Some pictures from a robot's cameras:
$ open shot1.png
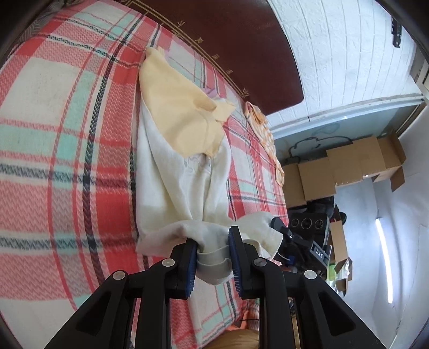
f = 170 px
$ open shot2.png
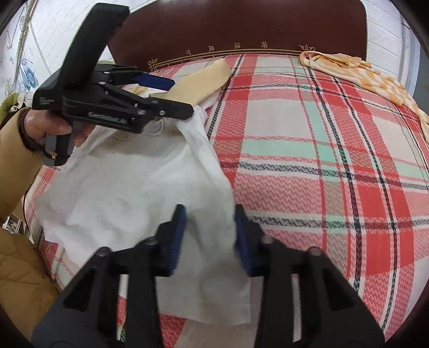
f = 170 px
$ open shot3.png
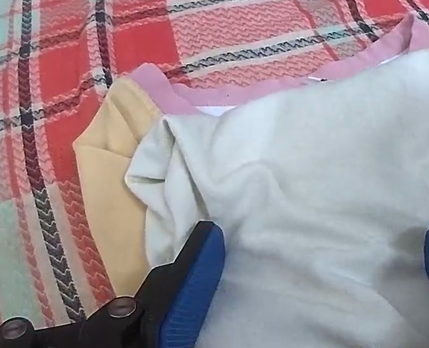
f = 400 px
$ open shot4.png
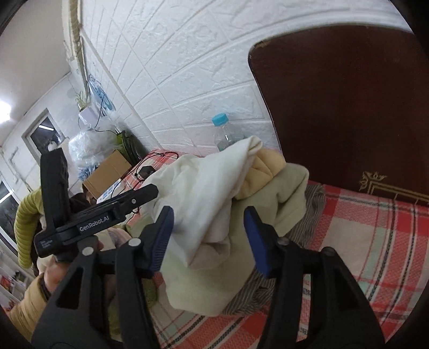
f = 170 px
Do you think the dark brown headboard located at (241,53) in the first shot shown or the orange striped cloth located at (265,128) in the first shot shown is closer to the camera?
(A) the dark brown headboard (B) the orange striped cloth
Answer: (A) the dark brown headboard
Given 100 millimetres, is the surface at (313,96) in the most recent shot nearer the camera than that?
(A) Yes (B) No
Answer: (B) No
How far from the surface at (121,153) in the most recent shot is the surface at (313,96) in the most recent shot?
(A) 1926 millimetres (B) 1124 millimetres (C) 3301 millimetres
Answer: (B) 1124 millimetres
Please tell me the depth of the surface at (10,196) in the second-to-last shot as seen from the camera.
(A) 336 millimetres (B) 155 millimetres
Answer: (B) 155 millimetres
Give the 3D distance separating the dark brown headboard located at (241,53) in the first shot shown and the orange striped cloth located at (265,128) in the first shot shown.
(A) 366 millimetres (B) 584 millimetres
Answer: (A) 366 millimetres
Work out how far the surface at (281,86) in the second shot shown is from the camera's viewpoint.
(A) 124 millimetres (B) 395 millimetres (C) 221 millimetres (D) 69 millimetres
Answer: (C) 221 millimetres
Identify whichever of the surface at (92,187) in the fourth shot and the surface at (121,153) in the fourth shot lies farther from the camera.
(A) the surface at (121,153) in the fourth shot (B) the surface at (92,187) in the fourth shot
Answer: (A) the surface at (121,153) in the fourth shot
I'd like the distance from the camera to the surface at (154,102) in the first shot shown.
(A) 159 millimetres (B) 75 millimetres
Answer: (A) 159 millimetres
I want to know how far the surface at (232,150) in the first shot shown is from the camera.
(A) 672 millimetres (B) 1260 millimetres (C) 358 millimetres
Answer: (C) 358 millimetres
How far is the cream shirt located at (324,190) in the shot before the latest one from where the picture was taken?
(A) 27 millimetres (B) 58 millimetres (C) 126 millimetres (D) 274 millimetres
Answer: (C) 126 millimetres
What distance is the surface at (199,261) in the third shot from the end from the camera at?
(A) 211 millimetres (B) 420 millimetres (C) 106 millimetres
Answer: (C) 106 millimetres
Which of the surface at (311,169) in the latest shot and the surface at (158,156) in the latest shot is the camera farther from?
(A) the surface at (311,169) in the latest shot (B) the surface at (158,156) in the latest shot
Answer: (B) the surface at (158,156) in the latest shot
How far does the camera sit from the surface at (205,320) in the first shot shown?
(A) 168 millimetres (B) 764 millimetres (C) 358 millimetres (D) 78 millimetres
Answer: (A) 168 millimetres
